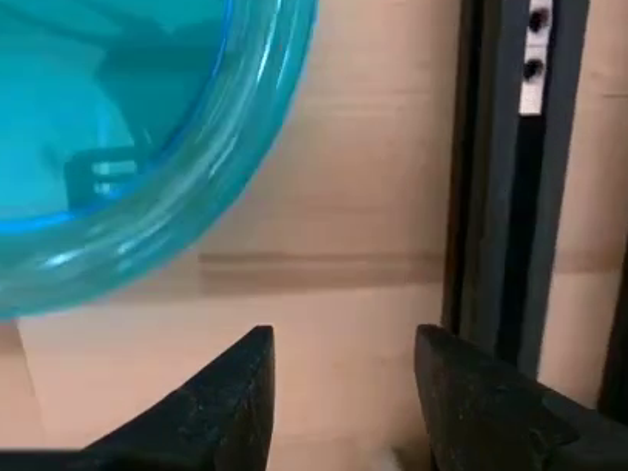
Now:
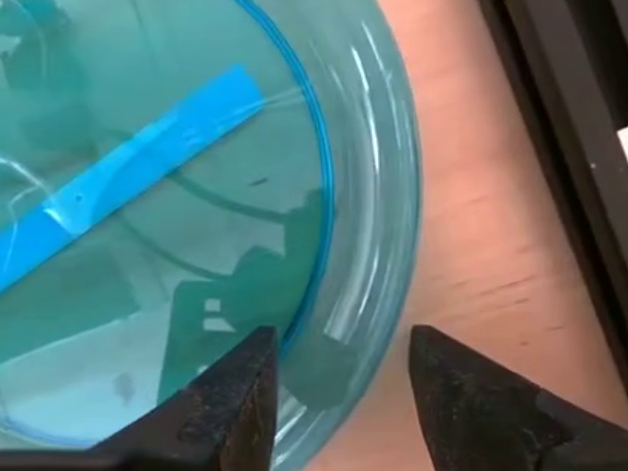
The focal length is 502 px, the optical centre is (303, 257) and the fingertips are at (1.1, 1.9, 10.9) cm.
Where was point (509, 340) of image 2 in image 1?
[378, 141]
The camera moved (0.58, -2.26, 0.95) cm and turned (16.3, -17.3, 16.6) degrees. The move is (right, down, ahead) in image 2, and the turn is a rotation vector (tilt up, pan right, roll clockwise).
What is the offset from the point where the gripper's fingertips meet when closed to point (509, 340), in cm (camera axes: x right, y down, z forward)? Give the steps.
In image 1: (378, 141)
Lens distortion: small
With the camera's turn undone = (378, 141) rotated by (-16.3, 17.3, -16.6) degrees = (520, 241)
Disparity in y = 241 - 340 = -99 px
Pixels from centre = 241 - 257 = -16 px
Depth = (focal length × move down - pixels from centre × move ahead) / disparity = (502 × (-2.26) - (-16) × 0.95) / (-99) = (-1134.52 - (-15.2)) / (-99) = -1119.32 / (-99) = 11.3 cm
Right of the camera = (x - centre x) × depth / focal length = (509 - 303) × 11.3 / 502 = 4.6 cm
Down from the camera = (y - centre y) × depth / focal length = (340 - 257) × 11.3 / 502 = 1.9 cm
Offset = (right, down, depth) - fingertips = (4.6, 1.9, 11.3) - (1.1, 1.9, 10.9) = (3.5, 0.0, 0.4) cm
Would the fingertips close on that exact spot? maybe
